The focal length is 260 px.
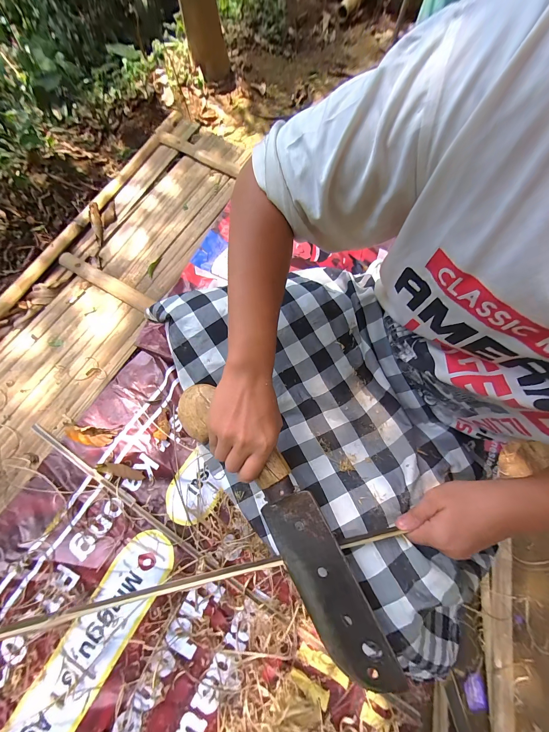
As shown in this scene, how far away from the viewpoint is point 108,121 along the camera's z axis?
145.9 centimetres

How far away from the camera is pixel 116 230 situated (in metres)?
0.71

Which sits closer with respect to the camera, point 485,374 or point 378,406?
point 485,374

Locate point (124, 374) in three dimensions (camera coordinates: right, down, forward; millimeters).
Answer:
(-338, 20, 595)

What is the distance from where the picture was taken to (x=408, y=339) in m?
0.35

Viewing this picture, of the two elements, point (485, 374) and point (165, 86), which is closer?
point (485, 374)

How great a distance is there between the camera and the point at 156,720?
1.427 feet

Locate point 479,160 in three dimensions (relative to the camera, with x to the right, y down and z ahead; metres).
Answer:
(0.124, -0.125, 0.160)

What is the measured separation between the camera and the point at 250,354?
0.29 m

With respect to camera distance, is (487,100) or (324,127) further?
(324,127)

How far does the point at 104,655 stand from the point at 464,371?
28.25 inches

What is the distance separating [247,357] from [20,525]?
0.60 m

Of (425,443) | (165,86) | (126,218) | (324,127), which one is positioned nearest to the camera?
(324,127)

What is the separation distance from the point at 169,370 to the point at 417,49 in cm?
56.7

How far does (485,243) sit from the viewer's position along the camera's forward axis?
0.18 m

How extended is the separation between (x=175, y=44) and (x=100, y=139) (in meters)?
0.86

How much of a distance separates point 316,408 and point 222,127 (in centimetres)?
175.5

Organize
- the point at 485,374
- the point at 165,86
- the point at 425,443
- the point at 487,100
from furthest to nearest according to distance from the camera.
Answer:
the point at 165,86, the point at 425,443, the point at 485,374, the point at 487,100

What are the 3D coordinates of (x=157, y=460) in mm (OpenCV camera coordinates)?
(-241, 195, 544)

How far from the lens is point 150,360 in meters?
0.61

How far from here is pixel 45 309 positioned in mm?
645

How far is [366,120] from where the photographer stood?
19.2cm

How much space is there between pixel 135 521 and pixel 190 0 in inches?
94.76
